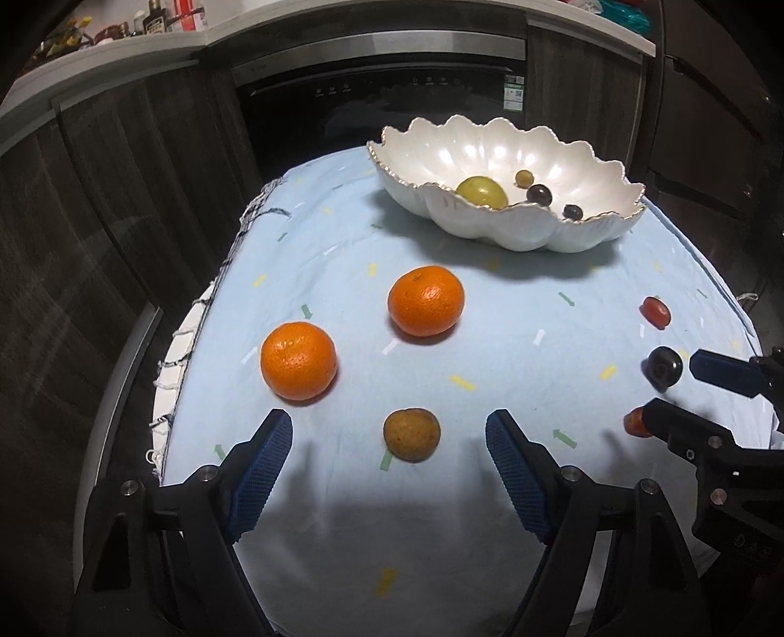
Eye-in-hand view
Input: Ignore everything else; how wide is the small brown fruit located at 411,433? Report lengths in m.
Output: 0.027 meters
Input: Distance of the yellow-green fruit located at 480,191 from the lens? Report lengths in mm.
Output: 213 millimeters
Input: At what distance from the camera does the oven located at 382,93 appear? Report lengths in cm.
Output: 44.1 centimeters
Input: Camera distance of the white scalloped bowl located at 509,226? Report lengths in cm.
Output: 17.8 centimeters
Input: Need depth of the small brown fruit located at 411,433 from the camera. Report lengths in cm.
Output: 12.8 centimeters
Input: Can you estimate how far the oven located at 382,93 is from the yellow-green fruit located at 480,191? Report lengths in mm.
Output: 424 millimeters
